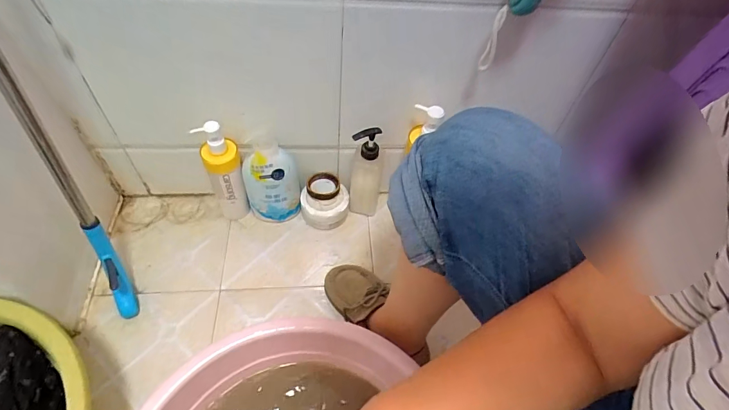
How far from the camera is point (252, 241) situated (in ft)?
2.83

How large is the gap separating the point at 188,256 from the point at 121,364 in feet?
0.76

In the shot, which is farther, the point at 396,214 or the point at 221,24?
the point at 221,24

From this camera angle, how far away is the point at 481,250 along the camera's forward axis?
0.38 metres

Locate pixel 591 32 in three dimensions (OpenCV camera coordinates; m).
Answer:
(0.373, -0.284, 0.651)

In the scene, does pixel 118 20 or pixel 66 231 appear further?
pixel 66 231

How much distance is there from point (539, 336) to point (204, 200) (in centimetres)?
81.2

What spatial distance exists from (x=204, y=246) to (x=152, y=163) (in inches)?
8.40

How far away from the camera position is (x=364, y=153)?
79.9 centimetres

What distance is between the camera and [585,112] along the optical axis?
0.77 metres

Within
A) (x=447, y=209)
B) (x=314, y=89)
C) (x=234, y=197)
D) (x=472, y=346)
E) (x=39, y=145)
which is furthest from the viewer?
(x=314, y=89)

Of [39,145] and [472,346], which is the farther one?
[39,145]

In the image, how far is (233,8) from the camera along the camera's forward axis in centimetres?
61.5

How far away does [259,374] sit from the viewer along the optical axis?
0.59m

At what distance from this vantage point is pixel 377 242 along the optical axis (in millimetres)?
894

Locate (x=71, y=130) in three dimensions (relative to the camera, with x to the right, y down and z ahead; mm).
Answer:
(-557, -141, 749)

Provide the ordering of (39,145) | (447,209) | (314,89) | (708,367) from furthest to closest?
(314,89)
(39,145)
(447,209)
(708,367)

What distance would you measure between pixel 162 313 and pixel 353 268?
0.37 meters

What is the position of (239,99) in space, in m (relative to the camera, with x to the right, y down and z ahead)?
(-0.295, -0.249, 0.931)

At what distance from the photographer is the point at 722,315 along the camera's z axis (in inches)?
8.35

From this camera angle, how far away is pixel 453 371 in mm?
315

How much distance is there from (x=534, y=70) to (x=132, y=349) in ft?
2.81

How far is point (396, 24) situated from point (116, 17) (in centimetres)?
42.2
